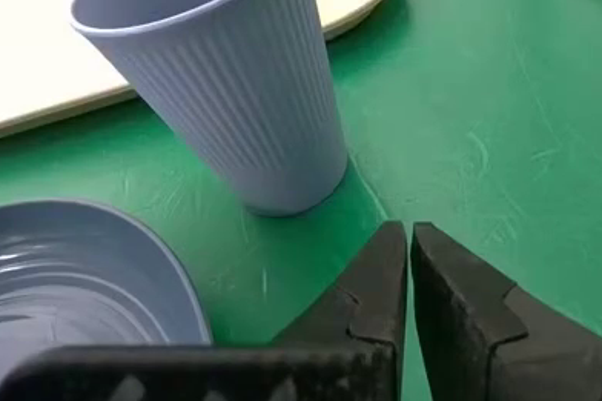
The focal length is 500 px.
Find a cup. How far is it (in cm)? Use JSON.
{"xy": [195, 11], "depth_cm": 13.8}
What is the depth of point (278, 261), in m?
0.207
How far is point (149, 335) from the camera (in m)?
0.189
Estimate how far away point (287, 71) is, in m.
0.168
